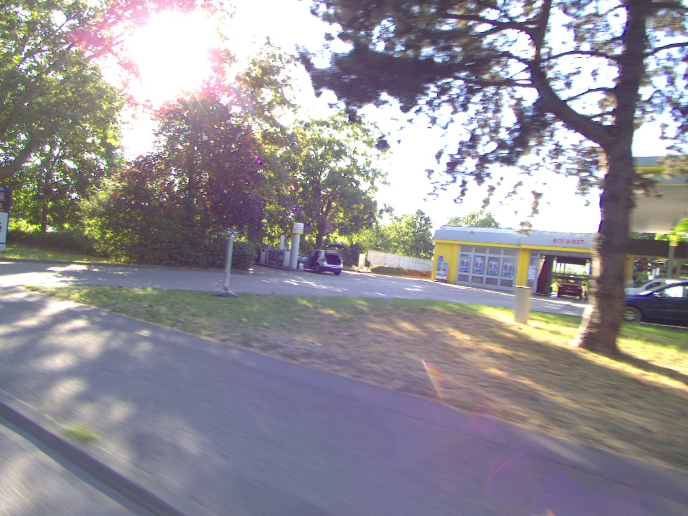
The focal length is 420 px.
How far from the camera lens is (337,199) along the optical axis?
117 ft

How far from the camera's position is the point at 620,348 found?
7848 millimetres

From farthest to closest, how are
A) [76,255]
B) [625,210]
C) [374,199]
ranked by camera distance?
[374,199] > [76,255] > [625,210]

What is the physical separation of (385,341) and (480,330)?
290 centimetres

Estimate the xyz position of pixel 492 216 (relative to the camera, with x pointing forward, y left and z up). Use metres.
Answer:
(72.91, -25.39, 6.68)

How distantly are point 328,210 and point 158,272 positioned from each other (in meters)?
22.0

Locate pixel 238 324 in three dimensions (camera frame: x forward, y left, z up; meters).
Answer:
(7.50, 1.88, -1.13)

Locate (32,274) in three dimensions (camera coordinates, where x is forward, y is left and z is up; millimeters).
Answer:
(13777, 10209, -508)

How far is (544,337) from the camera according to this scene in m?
8.91

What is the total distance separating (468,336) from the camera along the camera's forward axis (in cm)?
851

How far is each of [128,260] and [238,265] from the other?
15.7ft

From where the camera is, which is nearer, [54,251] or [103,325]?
[103,325]

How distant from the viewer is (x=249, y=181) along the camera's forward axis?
2172cm

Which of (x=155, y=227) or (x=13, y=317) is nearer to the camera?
(x=13, y=317)

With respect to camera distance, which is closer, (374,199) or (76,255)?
(76,255)

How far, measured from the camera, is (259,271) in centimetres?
2550

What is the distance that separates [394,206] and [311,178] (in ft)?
30.1

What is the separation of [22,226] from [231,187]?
28116 millimetres

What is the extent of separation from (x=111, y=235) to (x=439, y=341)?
16.1 m

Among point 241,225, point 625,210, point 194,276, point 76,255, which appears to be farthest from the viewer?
point 76,255

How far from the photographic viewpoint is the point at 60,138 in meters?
15.2

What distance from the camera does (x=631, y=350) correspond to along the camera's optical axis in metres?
8.42

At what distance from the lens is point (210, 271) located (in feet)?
64.0
